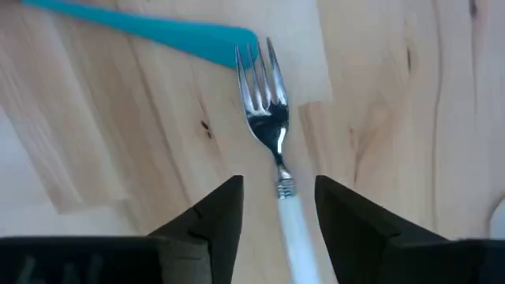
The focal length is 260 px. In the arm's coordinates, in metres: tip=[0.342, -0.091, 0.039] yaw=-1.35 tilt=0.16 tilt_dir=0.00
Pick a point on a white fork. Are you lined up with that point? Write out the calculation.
White fork: at (281, 170)
Where the gripper would land: (272, 161)
Offset right in the image ≈ 0.005 m
Offset up in the image ≈ -0.006 m
Image right, in the arm's axes = (cos(yaw), sin(yaw)) = (cos(-1.35), sin(-1.35)) = (0.219, -0.976)
Image up, in the arm's axes = (-sin(yaw), cos(yaw)) = (0.976, 0.219)
Move = offset right × image right + offset up × image up = 0.005 × (0.219, -0.976) + (-0.006) × (0.976, 0.219) = (-0.005, -0.006) m
New position = tip + move = (0.342, -0.091) + (-0.005, -0.006) = (0.337, -0.097) m
Distance to move = √((-0.005)² + (-0.006)²) = 0.008 m
Lined up (within 0.02 m)? 0.008 < 0.02, so yes
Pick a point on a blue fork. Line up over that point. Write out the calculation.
Blue fork: at (150, 29)
Where the gripper would land: (272, 161)
Offset right in the image ≈ -0.064 m
Offset up in the image ≈ 0.071 m
Image right, in the arm's axes = (cos(yaw), sin(yaw)) = (cos(-1.35), sin(-1.35)) = (0.219, -0.976)
Image up, in the arm's axes = (-sin(yaw), cos(yaw)) = (0.976, 0.219)
Move = offset right × image right + offset up × image up = -0.064 × (0.219, -0.976) + 0.071 × (0.976, 0.219) = (0.055, 0.078) m
New position = tip + move = (0.342, -0.091) + (0.055, 0.078) = (0.397, -0.013) m
Distance to move = √(0.055² + 0.078²) = 0.095 m
Lined up already (within 0.02 m)? 0.095 ≥ 0.02, so no
